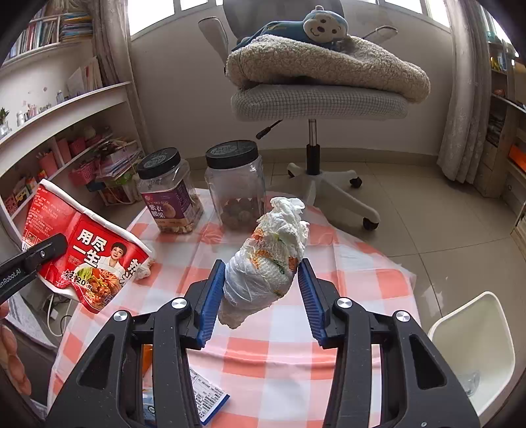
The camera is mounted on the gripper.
gripper aperture needed for the smaller tissue wad at pixel column 260, row 274?

3.5cm

Tell me the distance from the camera to the smaller tissue wad at pixel column 260, row 274.

10.5cm

